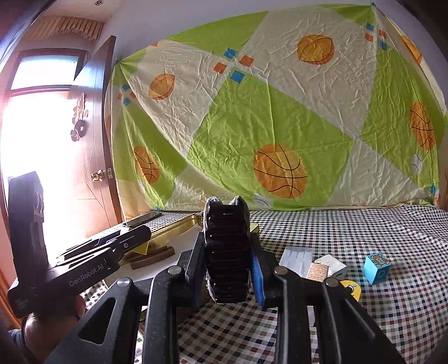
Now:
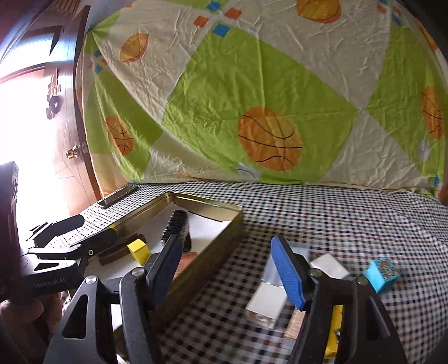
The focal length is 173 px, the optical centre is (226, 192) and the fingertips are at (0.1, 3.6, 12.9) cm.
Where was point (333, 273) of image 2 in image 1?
[332, 267]
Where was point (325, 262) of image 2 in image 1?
[326, 260]
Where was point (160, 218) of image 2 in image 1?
[186, 237]
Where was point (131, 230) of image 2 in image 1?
[160, 244]
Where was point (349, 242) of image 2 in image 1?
[348, 248]
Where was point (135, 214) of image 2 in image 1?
[163, 231]
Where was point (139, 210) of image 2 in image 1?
[166, 229]
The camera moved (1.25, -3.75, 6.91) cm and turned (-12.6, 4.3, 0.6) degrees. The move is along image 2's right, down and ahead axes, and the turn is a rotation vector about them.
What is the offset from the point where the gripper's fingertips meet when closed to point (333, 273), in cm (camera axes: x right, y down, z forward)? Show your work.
Same point in image 1: (332, 267)
Lens distortion: large, but it mostly cancels out here
Corrected for the turn = (332, 267) rotated by (12.6, -4.3, -0.6) degrees = (309, 222)
Parallax in y = 222 - 273 = -51 px
Pixels from centre = 222 - 192 = 30 px
Depth = (focal length * move down - pixels from centre * move ahead) / parallax = (173 * (-3.75) - 30 * 6.91) / (-51) = (-648.75 - 207.3) / (-51) = -856.05 / (-51) = 16.8 cm
Right of the camera: about 13.5 cm
Down from the camera: about 10.1 cm
Offset = (right, down, depth) - fingertips = (13.5, 10.1, 16.8) - (0.1, 3.6, 12.9) = (13.4, 6.5, 3.9) cm
Would the fingertips close on that exact spot? no
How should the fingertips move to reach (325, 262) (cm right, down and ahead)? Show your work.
Same point in image 1: (326, 260)
Lens distortion: large, but it mostly cancels out here
Corrected for the turn = (326, 260) rotated by (12.6, -4.3, -0.6) degrees = (305, 216)
Parallax in y = 216 - 262 = -46 px
Pixels from centre = 216 - 192 = 24 px
Depth = (focal length * move down - pixels from centre * move ahead) / parallax = (173 * (-3.75) - 24 * 6.91) / (-46) = (-648.75 - 165.84) / (-46) = -814.59 / (-46) = 17.7 cm
Right of the camera: about 12.4 cm
Down from the camera: about 8.7 cm
Offset = (right, down, depth) - fingertips = (12.4, 8.7, 17.7) - (0.1, 3.6, 12.9) = (12.3, 5.1, 4.8) cm
Would the fingertips close on that exact spot? no
